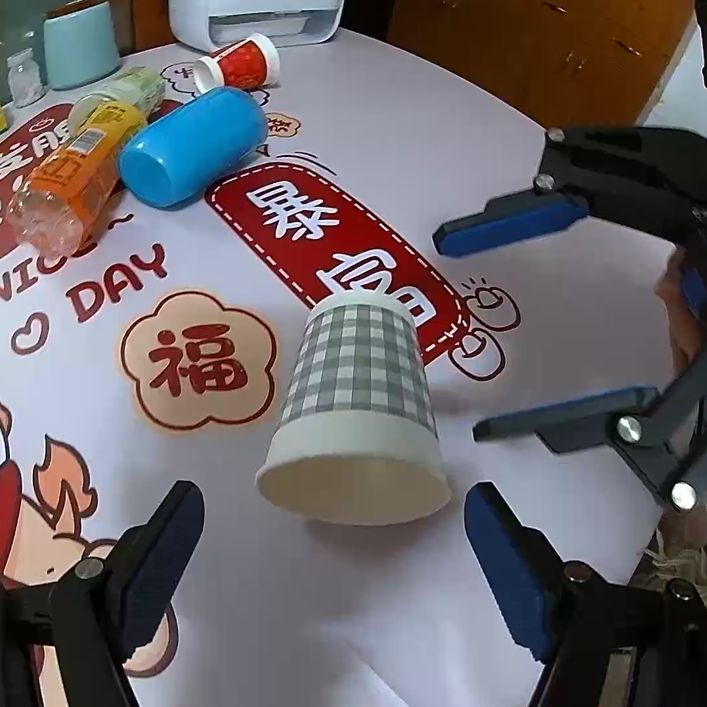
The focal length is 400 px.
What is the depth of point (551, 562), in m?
0.07
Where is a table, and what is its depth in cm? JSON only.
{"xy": [463, 154], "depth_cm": 35.8}
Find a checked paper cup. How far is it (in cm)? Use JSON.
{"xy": [357, 407], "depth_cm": 12.8}
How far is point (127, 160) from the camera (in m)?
0.22
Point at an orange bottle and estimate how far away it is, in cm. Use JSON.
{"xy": [69, 184], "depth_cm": 18.2}
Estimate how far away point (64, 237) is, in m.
0.20
